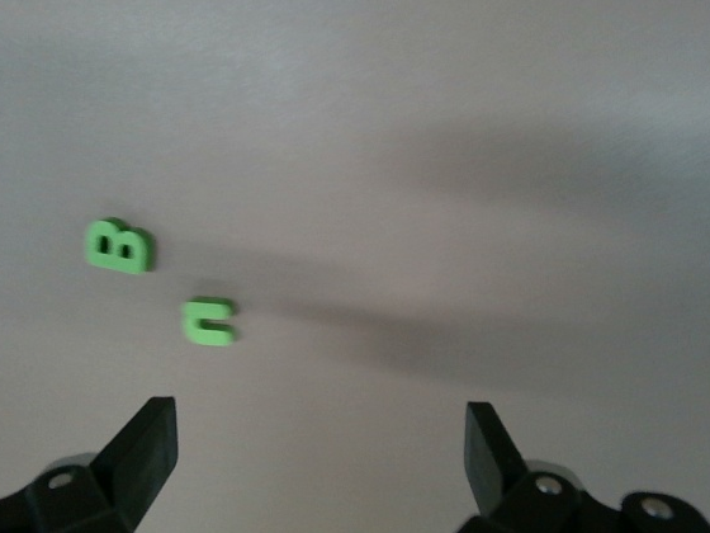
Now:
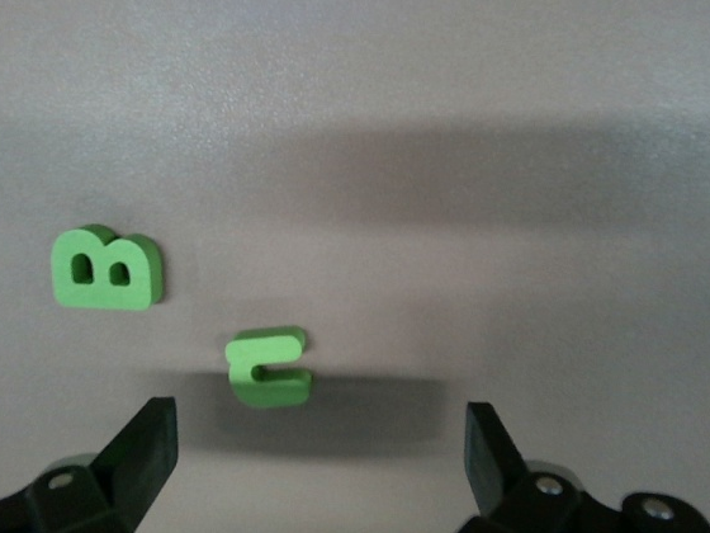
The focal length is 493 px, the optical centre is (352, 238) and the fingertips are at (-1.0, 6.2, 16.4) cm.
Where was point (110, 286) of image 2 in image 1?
[119, 257]
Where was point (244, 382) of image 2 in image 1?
[190, 327]
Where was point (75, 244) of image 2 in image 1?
[100, 229]
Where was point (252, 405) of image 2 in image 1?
[195, 341]
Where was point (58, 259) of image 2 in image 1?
[89, 237]
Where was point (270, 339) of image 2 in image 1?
[211, 304]
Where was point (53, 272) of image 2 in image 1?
[86, 243]
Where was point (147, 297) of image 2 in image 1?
[140, 267]
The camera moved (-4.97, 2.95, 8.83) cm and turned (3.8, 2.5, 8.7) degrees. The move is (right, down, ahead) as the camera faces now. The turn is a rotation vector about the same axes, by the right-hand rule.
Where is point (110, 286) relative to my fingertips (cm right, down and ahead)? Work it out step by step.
Same point in image 1: (119, 257)
Lens distortion: small
Without the rotation = (119, 257) rotated by (-3.8, -2.5, -8.7) degrees = (99, 328)
Disparity in y = 328 − 286 = 42 px
Pixels from centre = 328 − 238 = 90 px
Depth = (focal length × move down − pixels from centre × move ahead) ÷ disparity = (493 × 2.95 − 90 × 8.83) ÷ 42 = (1454.35 − 794.7) ÷ 42 = 659.65 ÷ 42 = 15.7 cm
Right of the camera = (x − centre x) × depth ÷ focal length = (110 − 352) × 15.7 ÷ 493 = -7.7 cm
Down from the camera = (y − centre y) × depth ÷ focal length = (286 − 238) × 15.7 ÷ 493 = 1.5 cm
From the fingertips = (right, down, depth) − fingertips = (-7.7, 1.5, 15.7) − (-1.0, 6.2, 16.4) = (-6.7, -4.7, -0.7) cm
Between the fingers? no
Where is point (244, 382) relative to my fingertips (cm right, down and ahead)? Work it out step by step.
Same point in image 1: (190, 327)
Lens distortion: small
Without the rotation = (190, 327) rotated by (-3.8, -2.5, -8.7) degrees = (181, 389)
Disparity in x = 181 − 244 = -63 px
Pixels from centre = 181 − 352 = -171 px
Depth = (focal length × move right − pixels from centre × move ahead) ÷ disparity = (493 × (-4.97) − (-171) × 8.83) ÷ (-63) = (-2450.21 − (-1509.93)) ÷ (-63) = -940.28 ÷ (-63) = 14.9 cm
Right of the camera = (x − centre x) × depth ÷ focal length = (244 − 352) × 14.9 ÷ 493 = -3.3 cm
Down from the camera = (y − centre y) × depth ÷ focal length = (382 − 238) × 14.9 ÷ 493 = 4.4 cm
From the fingertips = (right, down, depth) − fingertips = (-3.3, 4.4, 14.9) − (-1.0, 6.2, 16.4) = (-2.3, -1.8, -1.5) cm
Between the fingers? no
